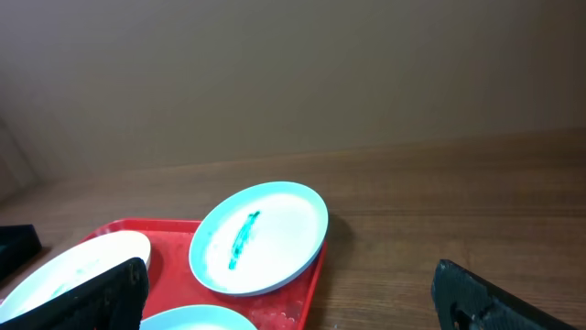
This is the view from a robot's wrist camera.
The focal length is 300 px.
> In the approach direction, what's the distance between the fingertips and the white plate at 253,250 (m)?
about 0.22 m
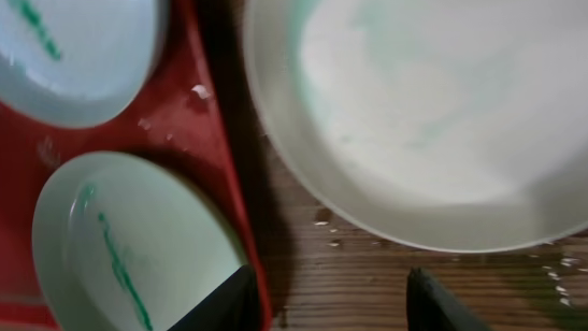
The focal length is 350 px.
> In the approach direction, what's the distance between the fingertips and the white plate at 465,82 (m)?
about 0.09 m
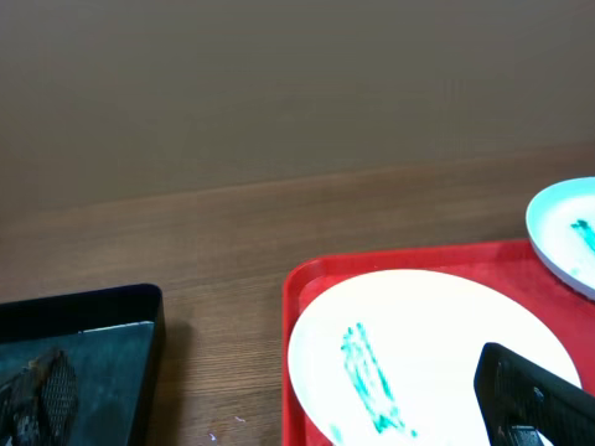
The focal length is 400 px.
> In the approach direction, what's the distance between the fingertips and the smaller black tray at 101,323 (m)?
about 0.21 m
